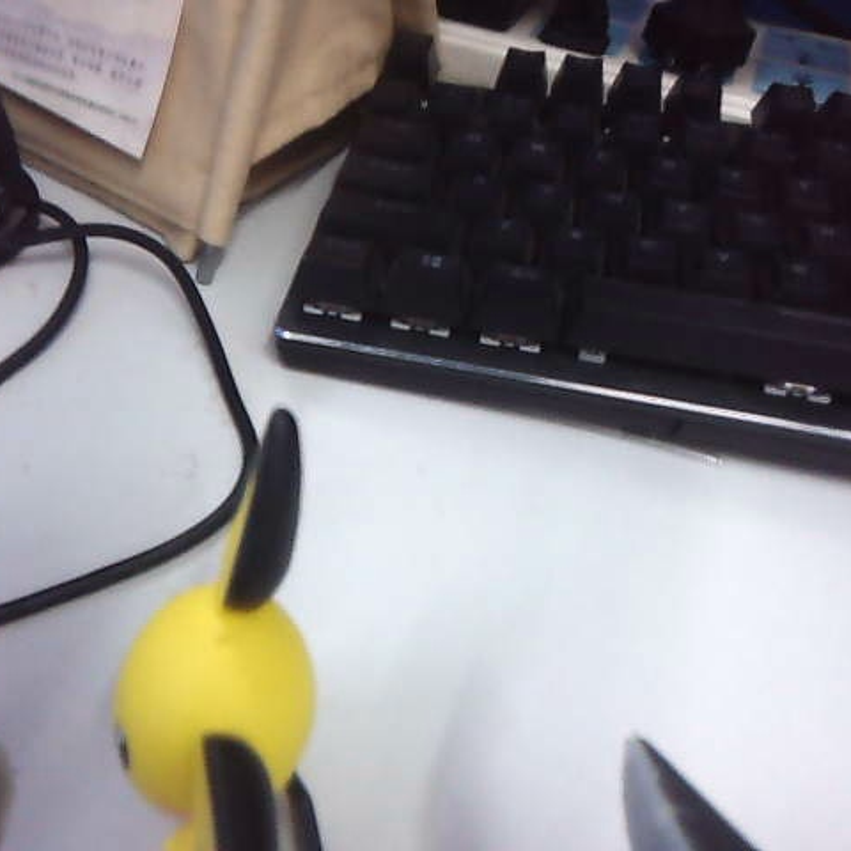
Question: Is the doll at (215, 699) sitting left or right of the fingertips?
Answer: Left!

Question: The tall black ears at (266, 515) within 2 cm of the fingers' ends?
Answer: no

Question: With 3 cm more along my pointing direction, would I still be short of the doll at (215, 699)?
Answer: no

